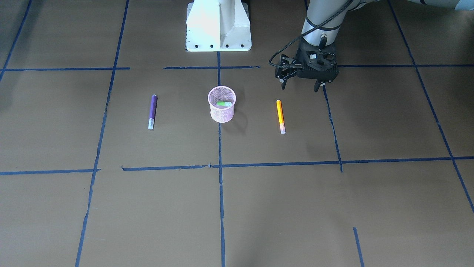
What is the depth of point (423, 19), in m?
1.166
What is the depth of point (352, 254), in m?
0.737
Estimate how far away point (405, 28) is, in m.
1.129
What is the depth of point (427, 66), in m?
1.052
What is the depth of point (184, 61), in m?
1.007
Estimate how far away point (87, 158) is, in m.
0.827
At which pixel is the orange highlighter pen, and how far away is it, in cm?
(280, 114), 91.4 cm
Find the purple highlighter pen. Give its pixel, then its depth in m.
(154, 99), 0.917 m
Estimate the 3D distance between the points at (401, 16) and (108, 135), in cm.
133.1
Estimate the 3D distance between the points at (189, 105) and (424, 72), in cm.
94.3
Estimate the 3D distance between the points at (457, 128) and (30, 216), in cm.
145.0
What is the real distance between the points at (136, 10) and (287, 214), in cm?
102.7
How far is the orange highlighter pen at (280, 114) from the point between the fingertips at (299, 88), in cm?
20.1
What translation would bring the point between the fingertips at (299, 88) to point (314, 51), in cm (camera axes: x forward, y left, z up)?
-16.5, 0.6, 5.0
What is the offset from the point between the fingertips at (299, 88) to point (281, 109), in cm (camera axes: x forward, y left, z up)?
20.0, 1.4, -3.8
